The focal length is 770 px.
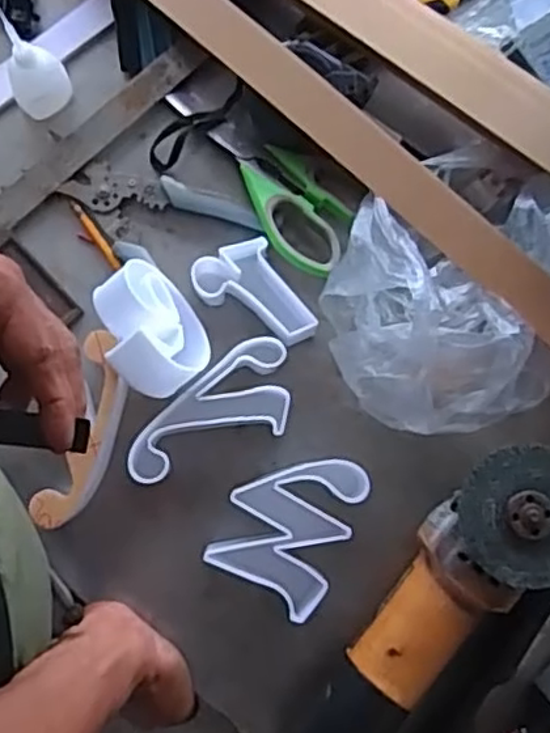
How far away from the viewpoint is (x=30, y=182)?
589mm

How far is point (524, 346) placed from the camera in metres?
0.55

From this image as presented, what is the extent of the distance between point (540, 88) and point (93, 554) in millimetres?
487

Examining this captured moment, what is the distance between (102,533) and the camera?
0.58 meters

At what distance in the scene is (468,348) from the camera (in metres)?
0.55

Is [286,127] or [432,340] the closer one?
[432,340]

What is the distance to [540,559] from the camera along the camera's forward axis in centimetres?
49.3

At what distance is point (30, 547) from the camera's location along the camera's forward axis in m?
0.49

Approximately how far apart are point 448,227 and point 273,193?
13.5 centimetres

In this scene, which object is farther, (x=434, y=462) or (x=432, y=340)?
(x=434, y=462)

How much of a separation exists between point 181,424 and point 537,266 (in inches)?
11.30

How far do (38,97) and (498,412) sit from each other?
418mm

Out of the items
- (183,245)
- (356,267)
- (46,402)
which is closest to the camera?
(46,402)

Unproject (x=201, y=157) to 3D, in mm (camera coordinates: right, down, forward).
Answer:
(-60, -168, 606)

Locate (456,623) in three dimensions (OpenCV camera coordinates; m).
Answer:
(0.117, 0.166, 0.512)

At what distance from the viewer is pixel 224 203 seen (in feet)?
1.95

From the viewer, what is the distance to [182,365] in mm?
536

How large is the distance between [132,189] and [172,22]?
0.14 m

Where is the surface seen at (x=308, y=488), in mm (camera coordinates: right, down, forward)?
(23, 86, 550)

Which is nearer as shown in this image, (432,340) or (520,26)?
(432,340)

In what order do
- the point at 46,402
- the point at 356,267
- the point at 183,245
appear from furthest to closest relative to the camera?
the point at 183,245 → the point at 356,267 → the point at 46,402

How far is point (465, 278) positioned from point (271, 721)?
1.148ft

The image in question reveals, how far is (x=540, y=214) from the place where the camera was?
55.4cm
